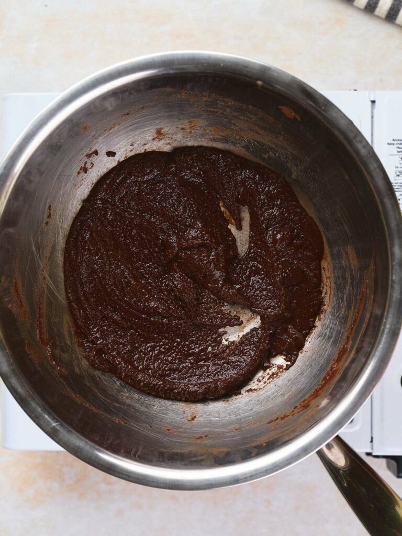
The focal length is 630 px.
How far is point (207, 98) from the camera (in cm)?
33.2
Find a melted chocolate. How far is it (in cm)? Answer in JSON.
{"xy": [191, 271], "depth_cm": 36.6}
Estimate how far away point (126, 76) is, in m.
0.298
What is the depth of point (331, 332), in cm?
34.6
